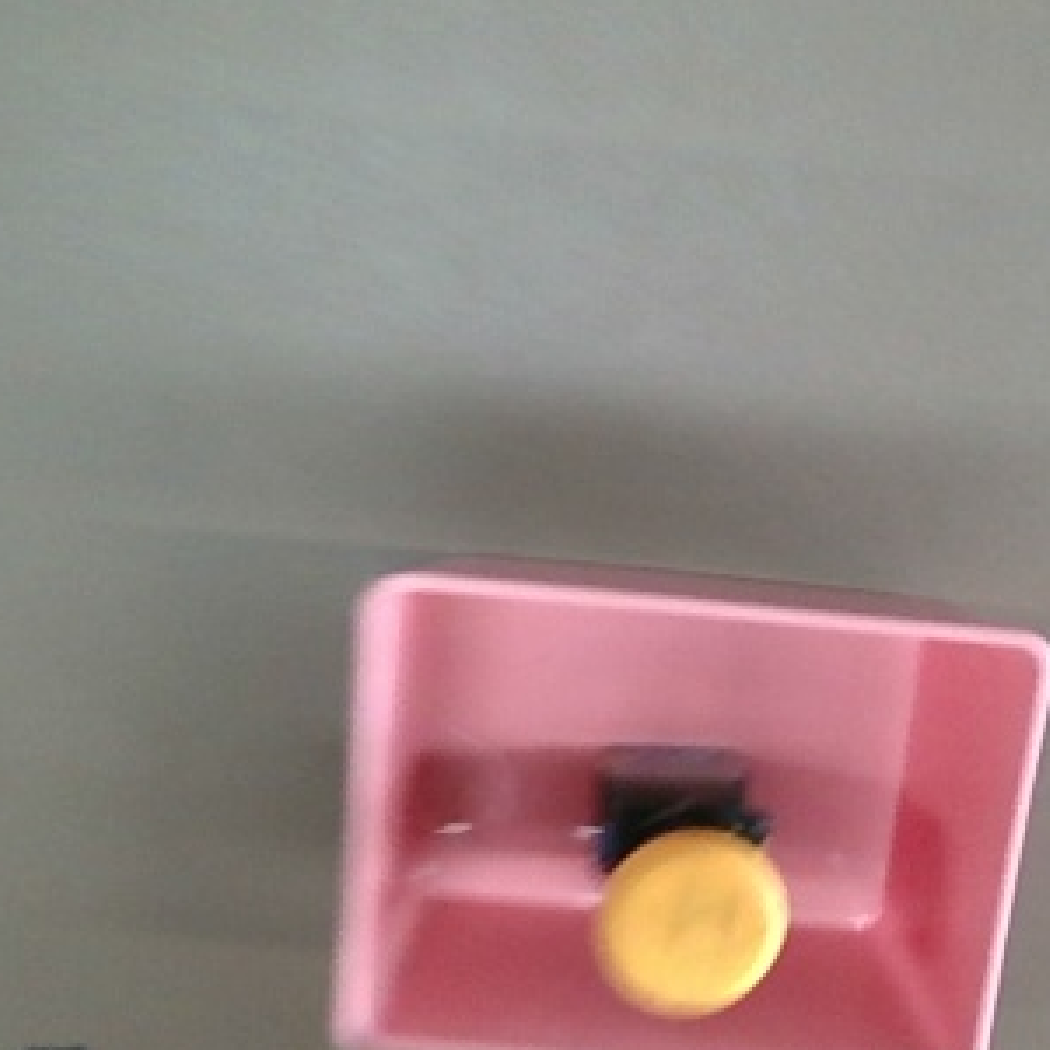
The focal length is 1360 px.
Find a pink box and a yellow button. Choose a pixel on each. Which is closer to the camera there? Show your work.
Pink box: pixel (883, 719), depth ≈ 35.7 cm
Yellow button: pixel (691, 929), depth ≈ 28.3 cm
Depths: 28.3 < 35.7
Closer: yellow button
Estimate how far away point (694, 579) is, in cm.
33.7
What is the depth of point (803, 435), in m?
0.343
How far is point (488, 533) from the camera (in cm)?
34.7
